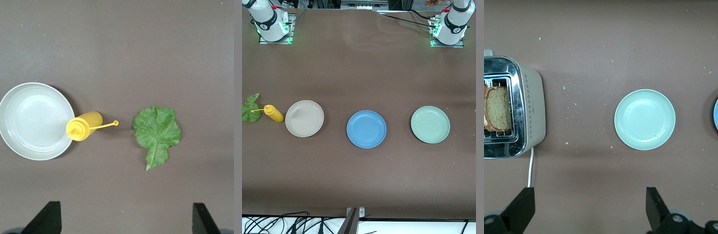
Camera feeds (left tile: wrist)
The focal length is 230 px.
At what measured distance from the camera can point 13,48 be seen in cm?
59.6

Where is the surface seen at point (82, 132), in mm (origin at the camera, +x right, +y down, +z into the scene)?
(-65, 31, 442)

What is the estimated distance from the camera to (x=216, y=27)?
52.3cm

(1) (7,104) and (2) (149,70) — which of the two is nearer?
(2) (149,70)

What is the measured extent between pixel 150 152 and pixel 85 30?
344 mm

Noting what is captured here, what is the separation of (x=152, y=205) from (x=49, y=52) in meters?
0.485

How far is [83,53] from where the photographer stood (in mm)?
574

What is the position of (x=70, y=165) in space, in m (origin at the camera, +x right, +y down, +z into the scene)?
(-0.126, 0.133, 0.621)

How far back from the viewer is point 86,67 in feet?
1.897

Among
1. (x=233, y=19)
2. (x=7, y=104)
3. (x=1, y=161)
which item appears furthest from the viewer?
(x=1, y=161)

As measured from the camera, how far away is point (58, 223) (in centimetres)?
14.8

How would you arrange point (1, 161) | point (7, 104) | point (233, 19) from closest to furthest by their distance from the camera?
point (233, 19) → point (7, 104) → point (1, 161)

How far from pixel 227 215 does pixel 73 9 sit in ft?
2.212

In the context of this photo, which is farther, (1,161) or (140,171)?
(1,161)

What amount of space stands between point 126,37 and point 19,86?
0.287 meters

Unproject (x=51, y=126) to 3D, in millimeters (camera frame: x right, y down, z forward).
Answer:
(-169, 25, 606)

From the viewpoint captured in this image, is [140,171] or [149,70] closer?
[149,70]

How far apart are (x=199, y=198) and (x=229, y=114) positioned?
0.798 ft

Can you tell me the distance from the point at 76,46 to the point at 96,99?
13.6 cm

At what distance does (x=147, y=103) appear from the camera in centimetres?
57.1

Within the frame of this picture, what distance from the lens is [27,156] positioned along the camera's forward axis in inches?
24.02

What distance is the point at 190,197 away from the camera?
590mm

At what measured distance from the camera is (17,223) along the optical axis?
0.666 metres
